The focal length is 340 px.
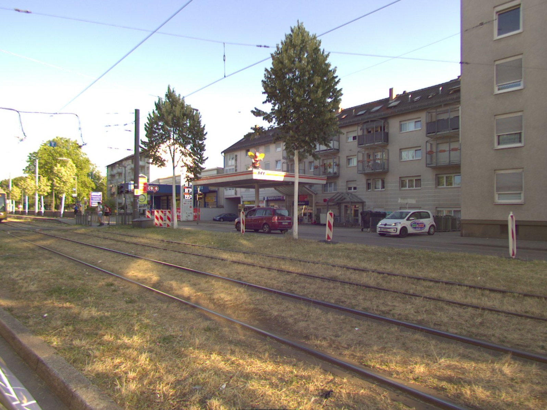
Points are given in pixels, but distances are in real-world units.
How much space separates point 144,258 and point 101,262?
1.11 m

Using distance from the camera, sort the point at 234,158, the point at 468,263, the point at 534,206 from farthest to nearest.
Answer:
1. the point at 234,158
2. the point at 534,206
3. the point at 468,263

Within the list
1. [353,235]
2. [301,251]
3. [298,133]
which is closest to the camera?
[301,251]

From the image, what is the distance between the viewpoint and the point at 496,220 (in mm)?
17145

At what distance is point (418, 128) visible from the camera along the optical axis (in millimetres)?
35069

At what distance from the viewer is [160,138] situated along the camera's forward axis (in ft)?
61.4

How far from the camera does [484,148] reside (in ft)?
57.6

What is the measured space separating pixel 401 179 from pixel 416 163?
2.24 metres

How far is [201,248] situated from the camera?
497 inches

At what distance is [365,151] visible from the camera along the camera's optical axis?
39.3m

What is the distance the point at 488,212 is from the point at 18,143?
27.3 metres

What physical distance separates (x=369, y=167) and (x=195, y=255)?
31.8 metres

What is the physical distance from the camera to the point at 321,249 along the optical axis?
1118cm

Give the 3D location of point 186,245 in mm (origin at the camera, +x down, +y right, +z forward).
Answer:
(1552, -3473, 13564)

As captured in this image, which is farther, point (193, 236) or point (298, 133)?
point (193, 236)

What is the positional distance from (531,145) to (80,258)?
19364 mm

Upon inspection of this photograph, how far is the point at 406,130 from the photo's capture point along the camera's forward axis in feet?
118

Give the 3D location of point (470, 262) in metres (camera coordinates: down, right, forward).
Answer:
(1.38, 4.88, 8.48)

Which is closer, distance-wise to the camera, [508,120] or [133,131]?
[508,120]

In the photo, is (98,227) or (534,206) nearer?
(534,206)

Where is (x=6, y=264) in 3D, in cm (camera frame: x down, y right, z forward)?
(141, -651, 828)

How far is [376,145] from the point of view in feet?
123

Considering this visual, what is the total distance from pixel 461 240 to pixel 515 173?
411 cm
